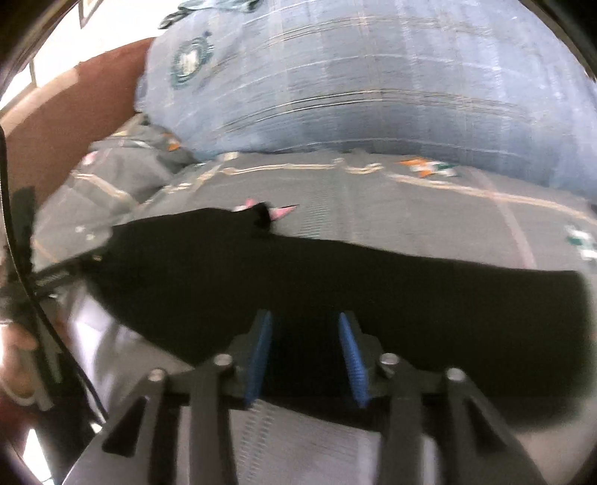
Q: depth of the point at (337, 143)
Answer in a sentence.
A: In camera coordinates, the point at (337, 143) has a depth of 37.9 centimetres.
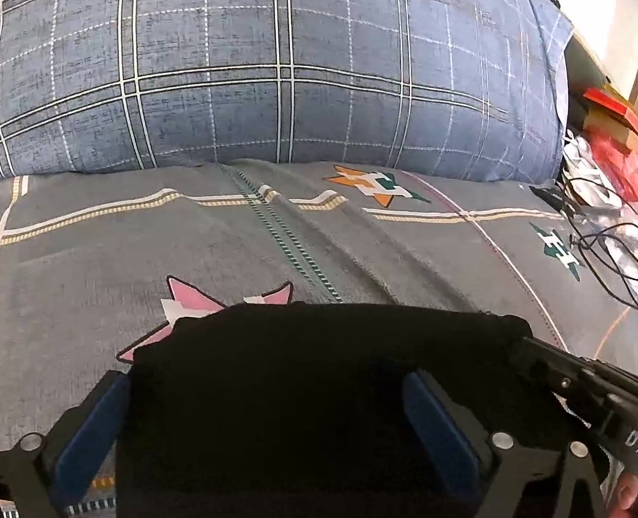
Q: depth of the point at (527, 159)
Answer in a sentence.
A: In camera coordinates, the point at (527, 159) has a depth of 51.6 centimetres.
